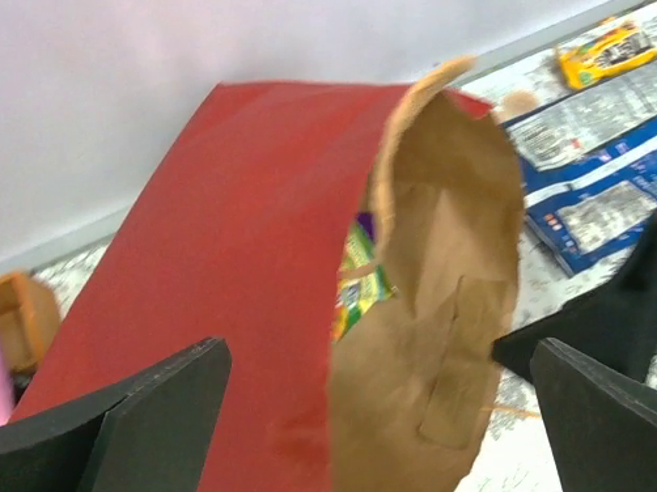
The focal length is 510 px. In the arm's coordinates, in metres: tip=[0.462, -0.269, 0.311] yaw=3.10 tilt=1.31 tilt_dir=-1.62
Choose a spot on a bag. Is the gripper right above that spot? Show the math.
Bag: at (343, 436)
Going straight down, the gripper lands at: (378, 455)
Gap right in the picture ≈ -0.029 m
Gap up in the picture ≈ 0.018 m
Picture right, in the arm's axes = (cos(yaw), sin(yaw)) = (cos(3.10), sin(3.10)) = (-0.999, 0.042)
Picture up, in the arm's axes = (-sin(yaw), cos(yaw)) = (-0.042, -0.999)
Move = gap right · picture right + gap up · picture up = -0.029 · (-0.999, 0.042) + 0.018 · (-0.042, -0.999) = (0.028, -0.019) m
Target = tip + move = (0.462, -0.269) + (0.028, -0.019) = (0.490, -0.288) m
Length of the move = √(0.028² + (-0.019)²) = 0.034 m
Lined up (within 0.02 m)? 0.034 ≥ 0.02, so no
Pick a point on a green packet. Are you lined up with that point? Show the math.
Green packet: at (357, 295)
Going straight down, the gripper lands at: (378, 455)
Gap right in the picture ≈ -0.020 m
Gap up in the picture ≈ 0.134 m
Picture right, in the arm's axes = (cos(yaw), sin(yaw)) = (cos(3.10), sin(3.10)) = (-0.999, 0.042)
Picture up, in the arm's axes = (-sin(yaw), cos(yaw)) = (-0.042, -0.999)
Move = gap right · picture right + gap up · picture up = -0.020 · (-0.999, 0.042) + 0.134 · (-0.042, -0.999) = (0.014, -0.135) m
Target = tip + move = (0.462, -0.269) + (0.014, -0.135) = (0.476, -0.404) m
Length of the move = √(0.014² + (-0.135)²) = 0.136 m
Lined up (within 0.02 m)? 0.136 ≥ 0.02, so no
